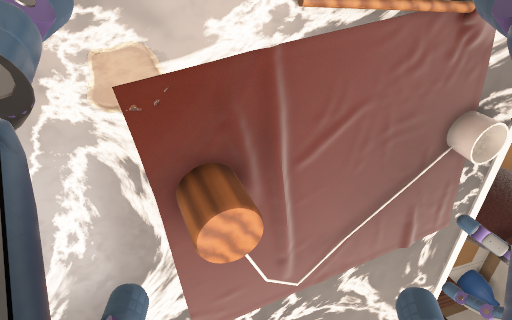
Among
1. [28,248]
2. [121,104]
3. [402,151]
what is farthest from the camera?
[402,151]

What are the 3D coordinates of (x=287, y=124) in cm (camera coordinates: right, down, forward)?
(4.7, -5.2, 56.7)

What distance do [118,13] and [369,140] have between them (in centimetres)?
43.4

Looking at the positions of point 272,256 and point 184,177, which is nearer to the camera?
point 184,177

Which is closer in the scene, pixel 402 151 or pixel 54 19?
pixel 54 19

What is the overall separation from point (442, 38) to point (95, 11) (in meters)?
0.50

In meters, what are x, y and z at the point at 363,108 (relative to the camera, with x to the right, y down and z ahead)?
(0.171, -0.082, 0.609)

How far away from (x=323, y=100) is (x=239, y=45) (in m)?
0.16

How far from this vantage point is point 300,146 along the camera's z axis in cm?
60.1

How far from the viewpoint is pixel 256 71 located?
0.51m

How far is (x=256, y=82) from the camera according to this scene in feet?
1.69

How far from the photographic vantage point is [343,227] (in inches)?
29.34

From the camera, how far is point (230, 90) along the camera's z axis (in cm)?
50.6

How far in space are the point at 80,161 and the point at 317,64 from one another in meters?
0.34

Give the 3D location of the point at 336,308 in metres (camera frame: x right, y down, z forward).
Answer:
(0.186, 0.343, 0.889)

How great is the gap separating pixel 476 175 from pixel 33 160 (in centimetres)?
83.3

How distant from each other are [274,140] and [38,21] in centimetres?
46.6

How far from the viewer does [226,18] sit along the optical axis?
458mm

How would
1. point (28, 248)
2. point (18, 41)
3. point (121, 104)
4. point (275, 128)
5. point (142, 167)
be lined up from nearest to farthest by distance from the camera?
point (28, 248) → point (18, 41) → point (121, 104) → point (142, 167) → point (275, 128)

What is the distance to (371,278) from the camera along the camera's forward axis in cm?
88.1

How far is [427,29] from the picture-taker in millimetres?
580

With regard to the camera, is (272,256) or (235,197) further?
(272,256)

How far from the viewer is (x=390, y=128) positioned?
0.66 m
